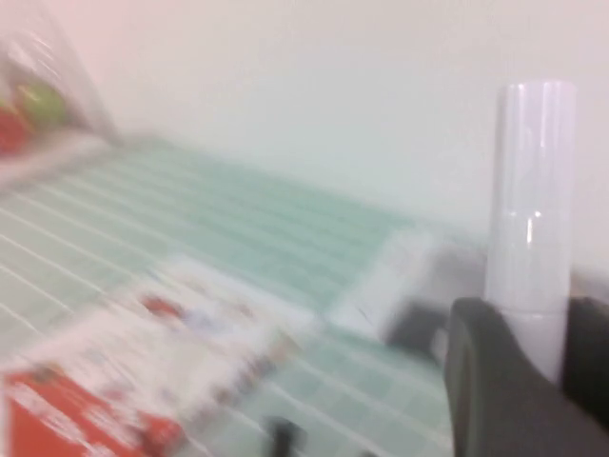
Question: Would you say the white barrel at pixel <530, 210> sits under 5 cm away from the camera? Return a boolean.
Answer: false

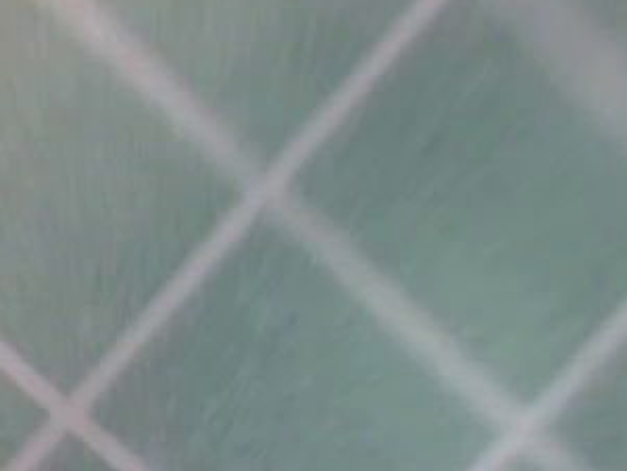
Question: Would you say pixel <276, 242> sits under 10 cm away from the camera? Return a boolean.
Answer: false

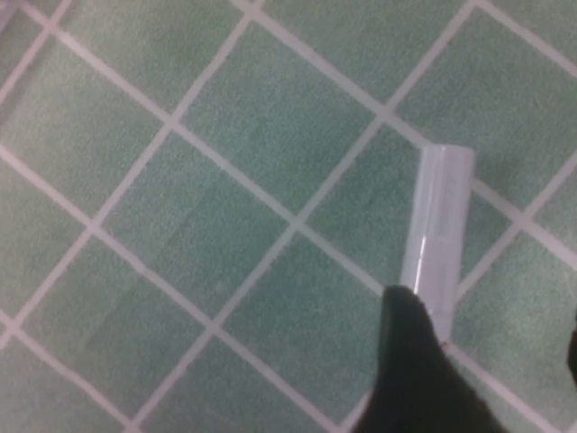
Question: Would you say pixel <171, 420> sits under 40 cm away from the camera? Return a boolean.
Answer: true

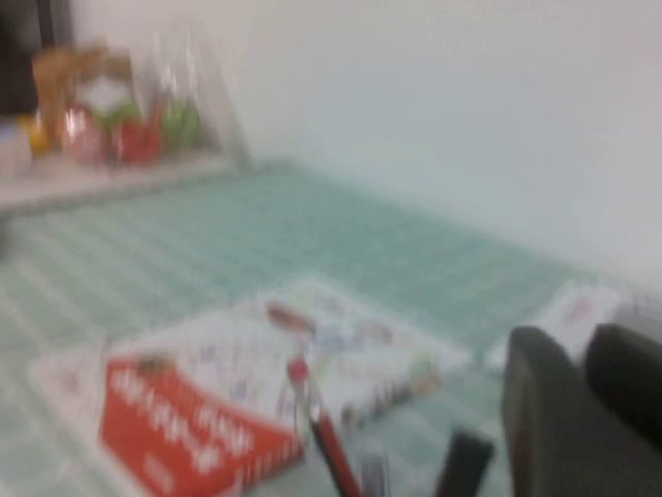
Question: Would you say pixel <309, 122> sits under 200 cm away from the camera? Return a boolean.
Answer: true

